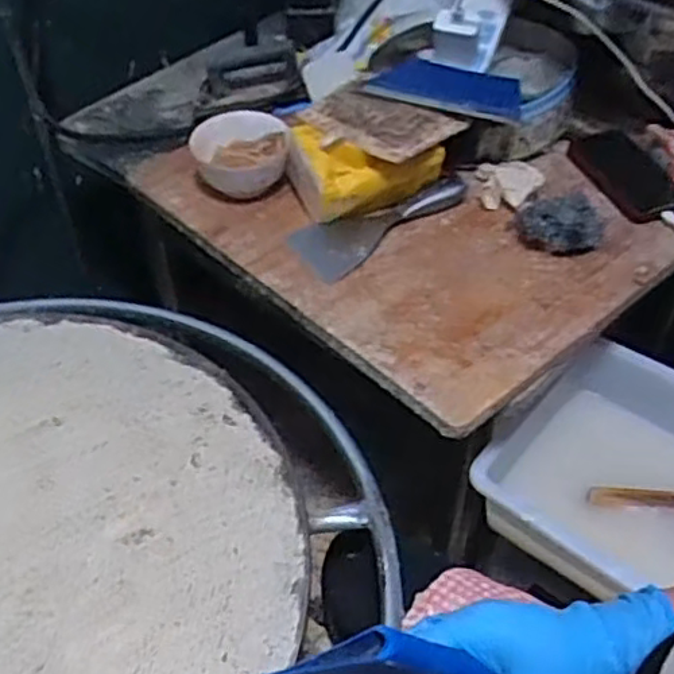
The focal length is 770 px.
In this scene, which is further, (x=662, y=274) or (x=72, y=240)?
(x=72, y=240)

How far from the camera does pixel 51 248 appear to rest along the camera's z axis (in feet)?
4.099

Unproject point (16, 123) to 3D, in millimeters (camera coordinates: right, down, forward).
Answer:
(-475, -313, 1163)

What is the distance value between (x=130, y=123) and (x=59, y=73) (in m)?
0.240

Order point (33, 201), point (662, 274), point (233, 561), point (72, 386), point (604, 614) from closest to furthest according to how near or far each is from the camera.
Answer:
point (604, 614) < point (233, 561) < point (72, 386) < point (662, 274) < point (33, 201)

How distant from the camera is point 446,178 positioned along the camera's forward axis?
0.942 meters

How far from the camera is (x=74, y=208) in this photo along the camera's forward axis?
1247 mm

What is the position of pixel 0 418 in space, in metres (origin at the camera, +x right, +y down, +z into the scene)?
(-0.314, 0.076, 0.704)

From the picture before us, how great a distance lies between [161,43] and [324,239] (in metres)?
0.655

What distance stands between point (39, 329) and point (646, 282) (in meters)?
0.635

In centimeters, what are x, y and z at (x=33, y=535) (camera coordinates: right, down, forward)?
(-25.0, 16.3, 61.1)

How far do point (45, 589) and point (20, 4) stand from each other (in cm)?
89.4

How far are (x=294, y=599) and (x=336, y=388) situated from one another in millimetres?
662

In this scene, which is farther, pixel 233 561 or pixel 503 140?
pixel 503 140

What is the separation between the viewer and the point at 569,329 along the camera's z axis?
0.790 metres

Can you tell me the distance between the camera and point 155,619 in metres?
0.558

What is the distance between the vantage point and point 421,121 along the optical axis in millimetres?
900

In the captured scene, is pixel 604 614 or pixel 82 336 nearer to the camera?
pixel 604 614

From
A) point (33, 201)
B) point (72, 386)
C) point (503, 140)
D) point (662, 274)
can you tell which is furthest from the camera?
point (33, 201)

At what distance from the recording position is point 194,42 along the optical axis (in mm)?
1338

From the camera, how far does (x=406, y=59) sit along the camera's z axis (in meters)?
1.075

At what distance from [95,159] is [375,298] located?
1.658ft

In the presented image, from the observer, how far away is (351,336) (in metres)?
0.793
